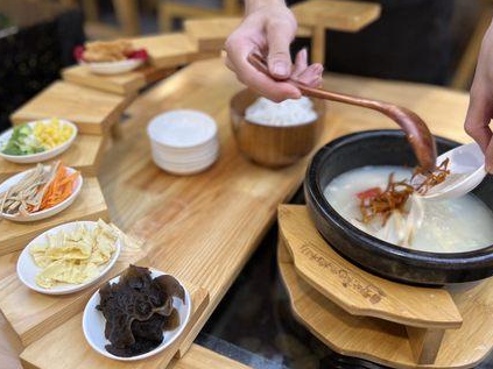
**Tell me how far it is between the small white plate at (100,323) and the wooden ladle at (387,108).**
~36 centimetres

**the white plate with food at (143,321), width**
~10 centimetres

**Depth comparison between the wooden ladle at (387,108) and the white plate with food at (143,321): which is farther?**
the wooden ladle

**Measure the wooden ladle at (387,108) for me, longest side.**
~22 centimetres

**What does the small white plate at (100,323) measure across?**
~10 centimetres

**How far is the small white plate at (100,323) from me, looking through this camera?**
~67 centimetres

